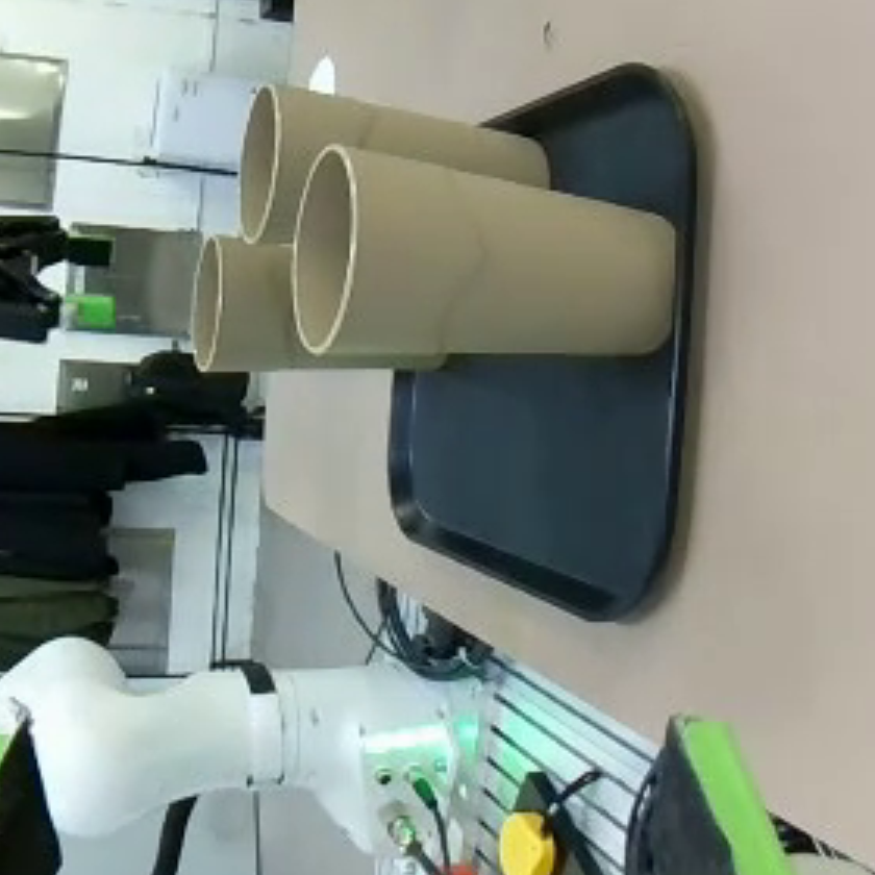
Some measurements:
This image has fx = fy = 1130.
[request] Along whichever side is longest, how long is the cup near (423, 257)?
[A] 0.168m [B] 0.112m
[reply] A
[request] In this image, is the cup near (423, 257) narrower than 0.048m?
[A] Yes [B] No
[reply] B
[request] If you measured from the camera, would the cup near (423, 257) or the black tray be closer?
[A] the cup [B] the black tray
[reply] A
